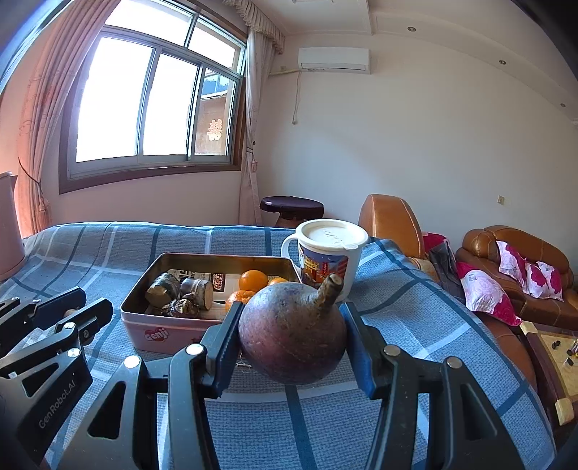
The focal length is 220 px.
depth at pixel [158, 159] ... 133cm
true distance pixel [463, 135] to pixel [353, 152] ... 132cm
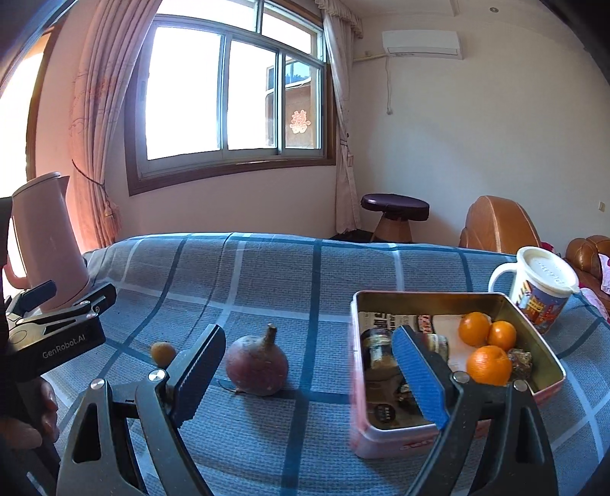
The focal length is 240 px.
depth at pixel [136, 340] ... 21cm
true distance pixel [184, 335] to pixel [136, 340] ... 7cm
